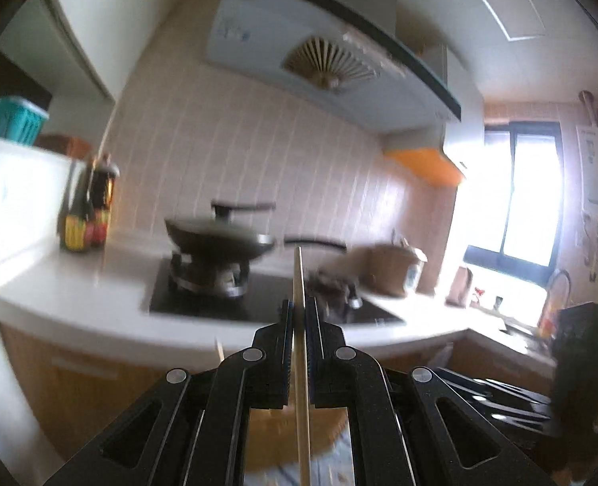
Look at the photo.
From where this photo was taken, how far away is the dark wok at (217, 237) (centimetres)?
52.0 cm
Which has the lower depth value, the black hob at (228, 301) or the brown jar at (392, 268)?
The black hob
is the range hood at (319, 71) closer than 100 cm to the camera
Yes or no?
Yes
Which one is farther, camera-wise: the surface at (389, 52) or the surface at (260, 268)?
The surface at (260, 268)
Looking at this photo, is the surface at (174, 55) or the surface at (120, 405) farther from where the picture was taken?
The surface at (174, 55)
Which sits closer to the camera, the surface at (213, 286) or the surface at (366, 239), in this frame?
The surface at (213, 286)
